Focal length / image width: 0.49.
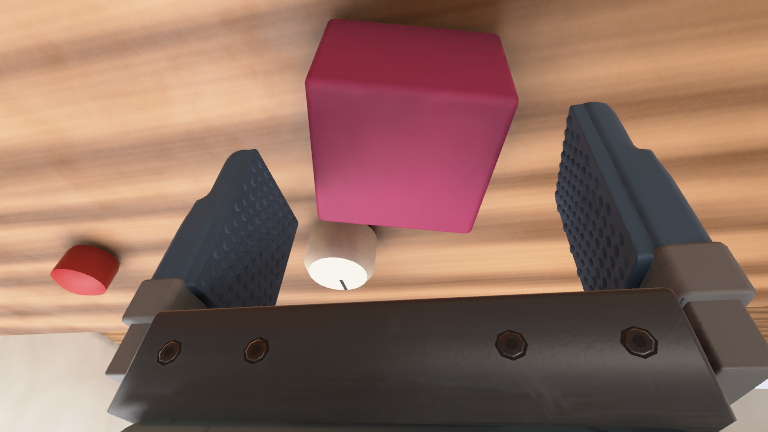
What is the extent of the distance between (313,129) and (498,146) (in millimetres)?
66

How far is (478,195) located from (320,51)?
0.080 m

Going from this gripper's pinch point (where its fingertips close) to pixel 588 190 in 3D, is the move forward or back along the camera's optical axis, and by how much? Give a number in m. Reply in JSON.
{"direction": "back", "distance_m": 0.033}

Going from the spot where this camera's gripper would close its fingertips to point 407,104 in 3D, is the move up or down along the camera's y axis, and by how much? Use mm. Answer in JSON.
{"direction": "up", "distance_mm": 22}

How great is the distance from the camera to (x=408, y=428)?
0.057m

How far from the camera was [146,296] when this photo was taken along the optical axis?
9.0 centimetres

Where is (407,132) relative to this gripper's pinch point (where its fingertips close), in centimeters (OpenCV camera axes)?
(-0.1, -1.5, 0.4)

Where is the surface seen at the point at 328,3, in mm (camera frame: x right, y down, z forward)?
(-22, -83, 152)

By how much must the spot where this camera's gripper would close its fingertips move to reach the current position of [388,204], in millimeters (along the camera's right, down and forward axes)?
(-7, 9, 32)

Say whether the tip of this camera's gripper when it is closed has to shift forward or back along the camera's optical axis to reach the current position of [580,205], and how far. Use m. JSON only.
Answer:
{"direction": "back", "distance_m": 0.025}

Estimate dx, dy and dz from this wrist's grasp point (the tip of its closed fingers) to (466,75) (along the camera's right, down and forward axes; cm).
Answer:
(1.9, -3.3, 0.0)

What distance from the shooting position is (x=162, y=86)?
184mm

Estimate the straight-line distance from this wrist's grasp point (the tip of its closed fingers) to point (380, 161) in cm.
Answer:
1.9

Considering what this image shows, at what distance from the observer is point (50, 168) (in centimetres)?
23.1

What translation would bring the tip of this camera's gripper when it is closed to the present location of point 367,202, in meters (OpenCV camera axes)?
(-0.016, 0.009, 0.032)

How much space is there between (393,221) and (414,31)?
7.7cm

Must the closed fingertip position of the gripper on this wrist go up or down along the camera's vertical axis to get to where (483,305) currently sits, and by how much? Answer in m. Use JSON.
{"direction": "down", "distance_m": 0.029}

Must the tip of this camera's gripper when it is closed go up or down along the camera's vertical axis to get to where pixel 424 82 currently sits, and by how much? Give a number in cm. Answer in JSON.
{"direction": "up", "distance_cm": 2.9}

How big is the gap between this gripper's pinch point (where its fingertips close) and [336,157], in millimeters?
31

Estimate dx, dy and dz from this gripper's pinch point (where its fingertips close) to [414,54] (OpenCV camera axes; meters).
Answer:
(0.002, -0.043, 0.007)
